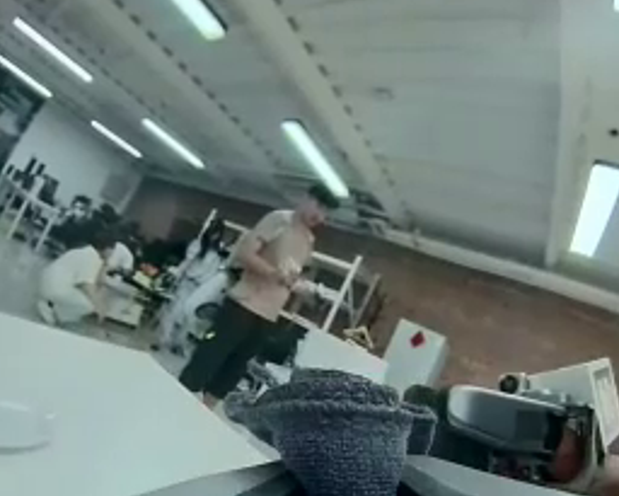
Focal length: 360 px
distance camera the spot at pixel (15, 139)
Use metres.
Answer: 5.398
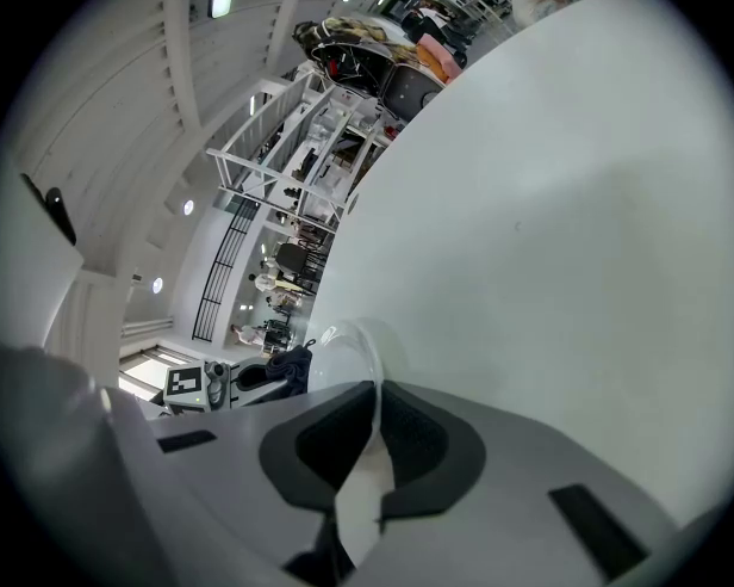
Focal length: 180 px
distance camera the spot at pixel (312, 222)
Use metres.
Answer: 2.072
